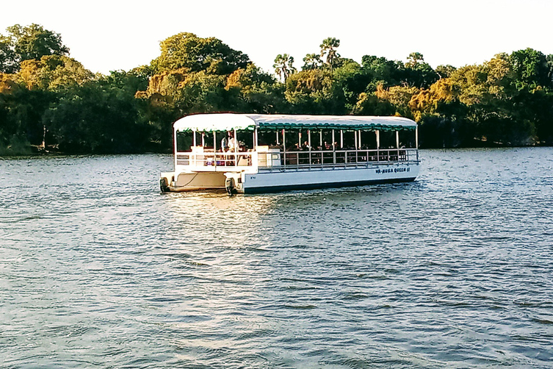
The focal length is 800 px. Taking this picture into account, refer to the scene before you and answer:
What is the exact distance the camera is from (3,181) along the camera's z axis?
48711mm

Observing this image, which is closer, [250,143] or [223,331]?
[223,331]

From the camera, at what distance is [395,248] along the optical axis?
20763mm

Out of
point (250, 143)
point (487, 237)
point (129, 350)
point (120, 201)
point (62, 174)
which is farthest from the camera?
point (250, 143)

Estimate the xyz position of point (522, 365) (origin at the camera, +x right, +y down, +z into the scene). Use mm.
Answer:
(3463, 2548, 11209)

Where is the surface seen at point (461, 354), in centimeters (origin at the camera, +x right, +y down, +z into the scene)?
(272, 249, 1169)

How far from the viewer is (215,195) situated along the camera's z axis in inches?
1424

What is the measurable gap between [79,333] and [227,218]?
49.1ft

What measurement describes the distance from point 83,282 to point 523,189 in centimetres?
2998

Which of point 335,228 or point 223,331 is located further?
point 335,228

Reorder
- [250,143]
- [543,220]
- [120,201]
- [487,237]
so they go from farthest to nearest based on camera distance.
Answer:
[250,143] > [120,201] > [543,220] > [487,237]

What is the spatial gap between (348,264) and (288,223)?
803 centimetres

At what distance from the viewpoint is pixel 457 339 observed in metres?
12.3

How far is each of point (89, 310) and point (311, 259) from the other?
6609 mm

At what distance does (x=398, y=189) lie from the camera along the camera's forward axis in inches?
1592

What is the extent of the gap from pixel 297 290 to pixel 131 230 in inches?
418

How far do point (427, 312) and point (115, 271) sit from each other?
24.3ft

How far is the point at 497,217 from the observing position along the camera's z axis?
2810 centimetres

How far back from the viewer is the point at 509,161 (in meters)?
74.8

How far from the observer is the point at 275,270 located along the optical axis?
58.4ft

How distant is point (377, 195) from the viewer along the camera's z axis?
36432 mm

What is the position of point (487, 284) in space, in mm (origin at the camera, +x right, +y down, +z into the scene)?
(4242, 2018, 16027)
